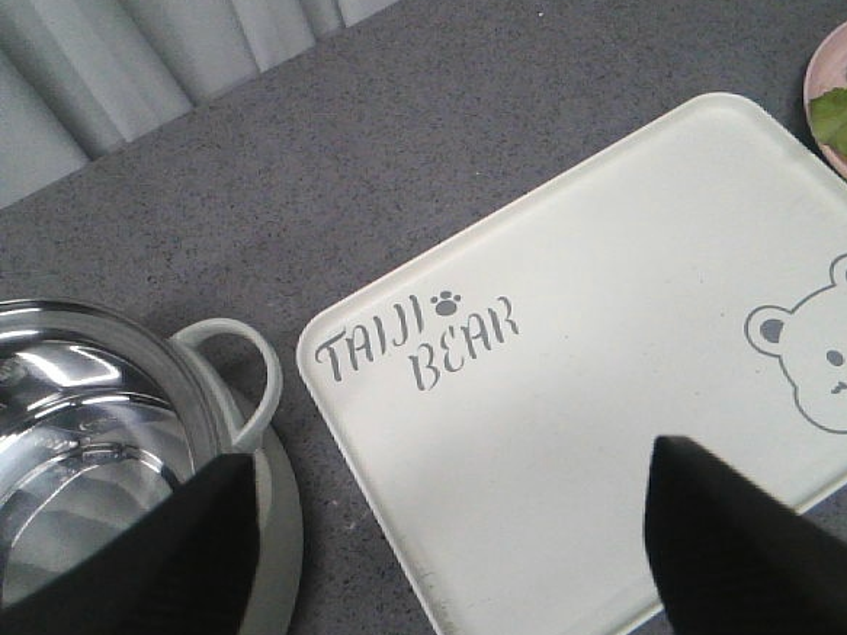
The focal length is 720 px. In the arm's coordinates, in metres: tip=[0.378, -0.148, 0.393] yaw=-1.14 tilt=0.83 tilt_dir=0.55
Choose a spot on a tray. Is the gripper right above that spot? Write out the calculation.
Tray: pixel (695, 284)
Where the gripper would land: (507, 602)
Gap right in the image ≈ 0.131 m
Gap up in the image ≈ 0.195 m
Image right, in the arm's axes = (cos(yaw), sin(yaw)) = (cos(-1.14), sin(-1.14)) = (0.418, -0.909)
Image up, in the arm's axes = (-sin(yaw), cos(yaw)) = (0.909, 0.418)
Move = gap right * image right + gap up * image up = 0.131 * (0.418, -0.909) + 0.195 * (0.909, 0.418) = (0.232, -0.038) m
Target = tip + move = (0.378, -0.148) + (0.232, -0.038) = (0.610, -0.186) m
Length of the move = sqrt(0.232^2 + (-0.038)^2) = 0.235 m
Lined up (within 0.02 m)? 0.235 >= 0.02, so no
